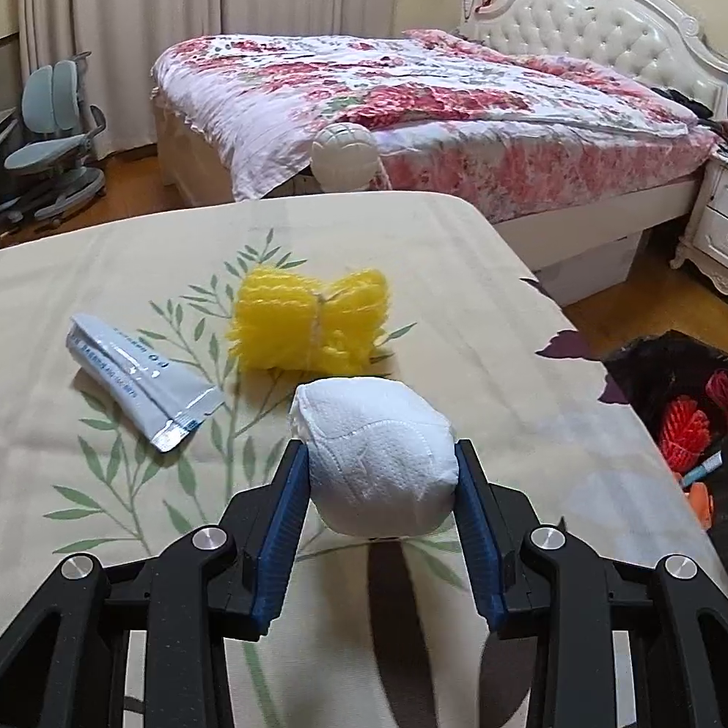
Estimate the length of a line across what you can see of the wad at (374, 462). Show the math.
Real span ≈ 4.5 cm
Endpoints: (371, 377), (377, 539)
Span in pixels = √((377 − 371)² + (539 − 377)²) = 162 px
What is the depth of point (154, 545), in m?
0.145
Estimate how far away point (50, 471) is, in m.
0.161
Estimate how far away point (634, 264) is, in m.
1.617
